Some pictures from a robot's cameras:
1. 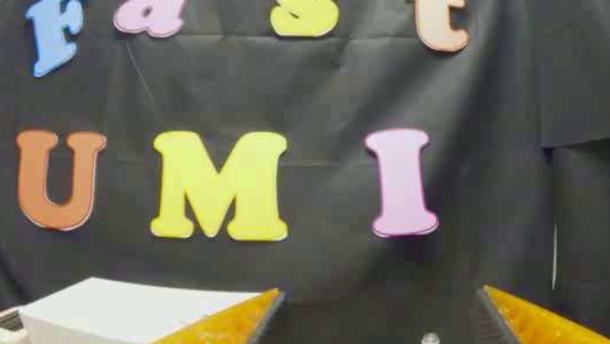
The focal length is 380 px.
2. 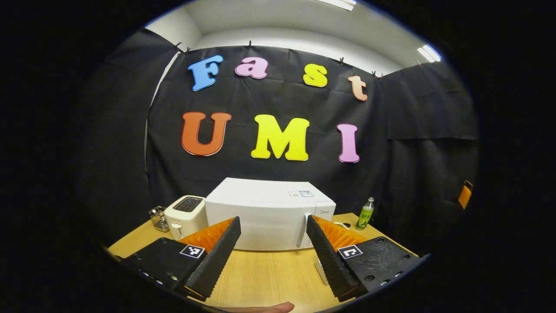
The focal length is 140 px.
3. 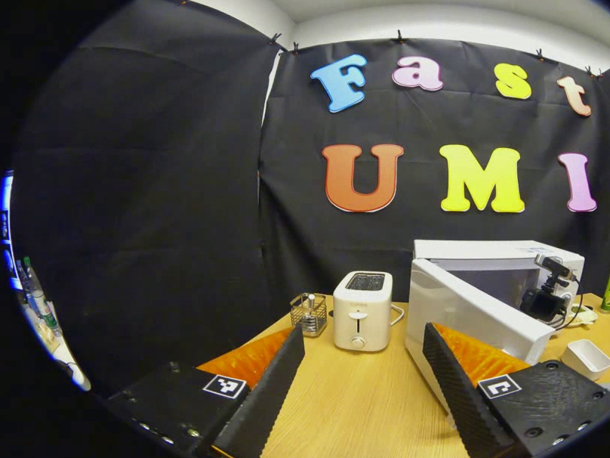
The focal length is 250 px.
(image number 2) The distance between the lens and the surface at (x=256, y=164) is 79.5 centimeters.
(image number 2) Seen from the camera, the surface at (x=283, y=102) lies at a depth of 81.6 centimeters.
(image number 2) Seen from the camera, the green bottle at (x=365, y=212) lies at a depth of 49.9 centimeters.
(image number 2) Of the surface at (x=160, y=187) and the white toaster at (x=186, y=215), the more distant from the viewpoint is the surface at (x=160, y=187).
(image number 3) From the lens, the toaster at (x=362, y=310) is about 43.7 centimeters away.
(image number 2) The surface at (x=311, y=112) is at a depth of 83.9 centimeters.
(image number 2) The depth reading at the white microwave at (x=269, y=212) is 36.0 centimeters.
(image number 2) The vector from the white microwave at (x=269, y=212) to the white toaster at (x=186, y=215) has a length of 27.0 centimeters.
